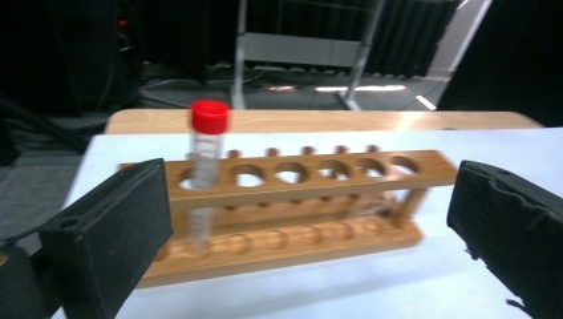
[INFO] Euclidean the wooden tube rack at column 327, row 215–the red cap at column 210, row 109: 16 cm.
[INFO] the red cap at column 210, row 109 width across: 2 cm.
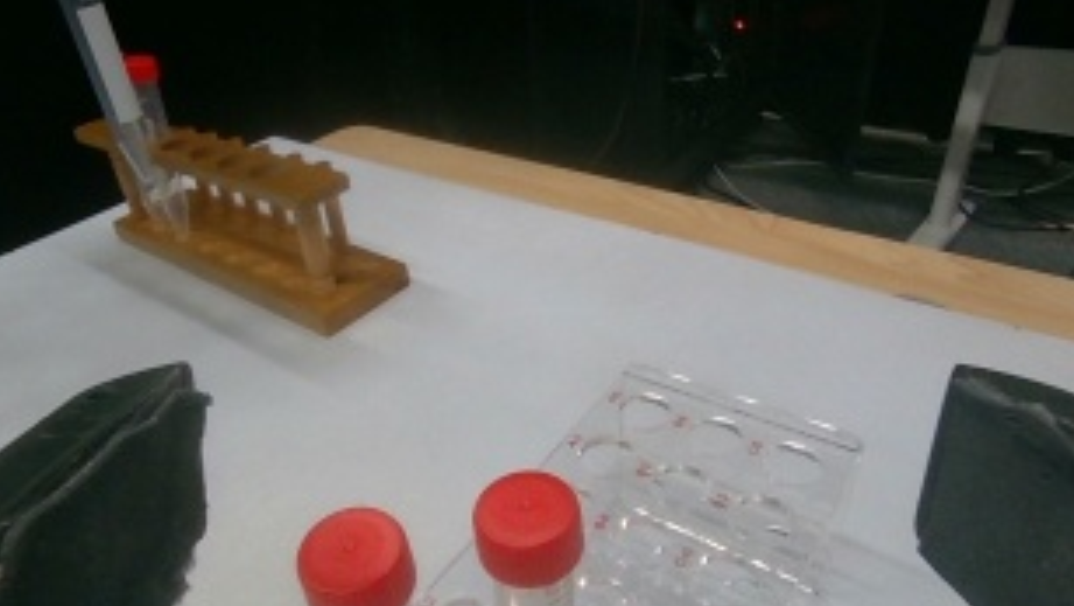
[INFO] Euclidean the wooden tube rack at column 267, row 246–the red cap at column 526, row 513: 39 cm.
